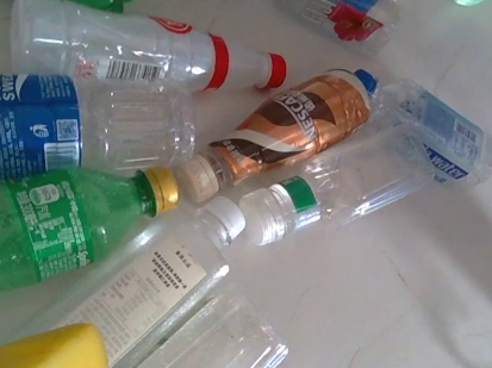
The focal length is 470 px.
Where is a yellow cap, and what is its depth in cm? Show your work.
Position in the image: (161, 179)
Opposite edges: (156, 166), (170, 209)
Size in pixels = √((170 - 156)² + (209 - 166)²) = 45 px
Actual size ≈ 2.9 cm
Depth = focal length × actual size / size in pixels = 470 × 2.9 / 45 = 30.3 cm
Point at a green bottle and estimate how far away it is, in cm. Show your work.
Position in the image: (24, 232)
Opposite edges: (27, 179), (51, 276)
Size in pixels = √((51 - 27)² + (276 - 179)²) = 100 px
Actual size ≈ 5.5 cm
Depth = focal length × actual size / size in pixels = 470 × 5.5 / 100 = 25.9 cm
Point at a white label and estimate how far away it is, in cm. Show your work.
Position in the image: (141, 295)
Opposite edges: (113, 276), (156, 323)
Size in pixels = √((156 - 113)² + (323 - 276)²) = 64 px
Actual size ≈ 3.5 cm
Depth = focal length × actual size / size in pixels = 470 × 3.5 / 64 = 25.7 cm
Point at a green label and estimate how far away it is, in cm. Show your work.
Position in the image: (58, 234)
Opposite edges: (37, 176), (69, 270)
Size in pixels = √((69 - 37)² + (270 - 176)²) = 99 px
Actual size ≈ 5.5 cm
Depth = focal length × actual size / size in pixels = 470 × 5.5 / 99 = 26.1 cm
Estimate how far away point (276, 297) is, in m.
0.358
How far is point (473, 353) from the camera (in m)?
0.430
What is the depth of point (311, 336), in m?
0.361
